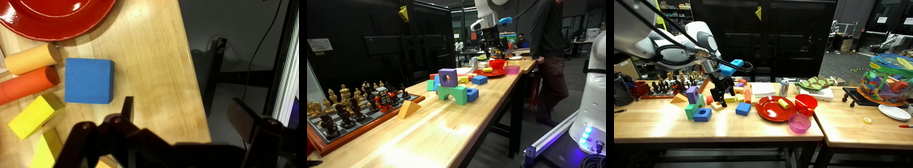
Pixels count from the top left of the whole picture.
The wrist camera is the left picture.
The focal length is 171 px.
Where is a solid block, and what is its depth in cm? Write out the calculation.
Pixel: (87, 80)
Edges: (88, 103), (89, 58)
Size in the image = sqrt((89 - 88)^2 + (103 - 58)^2) = 45 px
Actual size ≈ 7.6 cm
Distance from the camera = focal length * actual size / size in the image = 171 * 7.6 / 45 = 28.9 cm
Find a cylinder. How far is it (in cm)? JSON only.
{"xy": [26, 85], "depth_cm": 28.9}
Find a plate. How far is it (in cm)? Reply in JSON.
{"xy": [57, 29], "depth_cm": 31.1}
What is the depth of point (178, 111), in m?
0.336
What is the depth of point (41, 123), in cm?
29.8
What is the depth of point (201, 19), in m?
1.415
